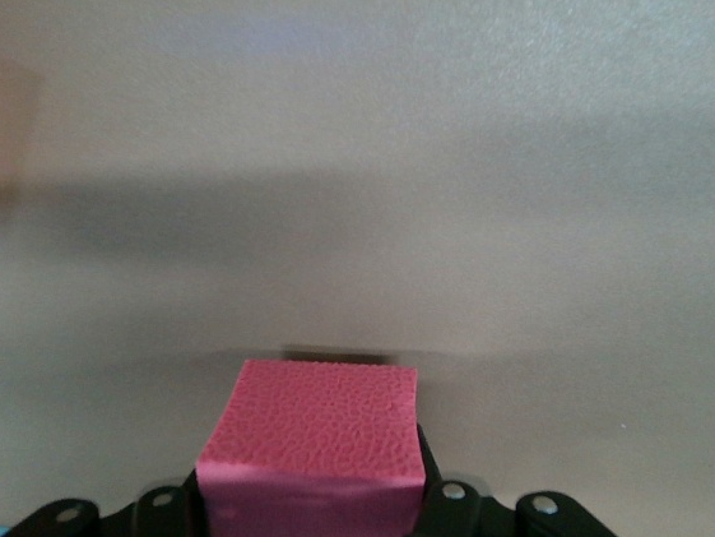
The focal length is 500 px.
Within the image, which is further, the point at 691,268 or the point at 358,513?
the point at 691,268

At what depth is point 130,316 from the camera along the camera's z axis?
0.191 meters

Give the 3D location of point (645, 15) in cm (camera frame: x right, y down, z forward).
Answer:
(8.8, -7.7, 14.9)

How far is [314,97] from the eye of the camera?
163 mm

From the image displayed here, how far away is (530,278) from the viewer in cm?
17.5

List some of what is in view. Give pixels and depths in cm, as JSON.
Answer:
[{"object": "red block", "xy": [314, 448], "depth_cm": 12.5}]

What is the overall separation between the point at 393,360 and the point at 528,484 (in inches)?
3.06

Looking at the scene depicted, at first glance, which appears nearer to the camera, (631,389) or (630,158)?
(630,158)

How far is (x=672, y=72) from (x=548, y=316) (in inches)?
3.47

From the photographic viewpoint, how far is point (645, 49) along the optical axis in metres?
0.151

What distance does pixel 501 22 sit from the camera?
0.152m

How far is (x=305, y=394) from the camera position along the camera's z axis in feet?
0.493

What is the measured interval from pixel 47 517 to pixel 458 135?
0.151 metres

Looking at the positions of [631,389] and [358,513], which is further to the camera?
[631,389]

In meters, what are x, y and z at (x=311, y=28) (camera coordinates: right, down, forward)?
(-0.015, -0.077, 0.157)

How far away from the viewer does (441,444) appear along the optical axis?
198mm

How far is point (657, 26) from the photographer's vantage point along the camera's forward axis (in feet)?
0.490

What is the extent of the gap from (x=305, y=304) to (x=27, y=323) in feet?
0.373
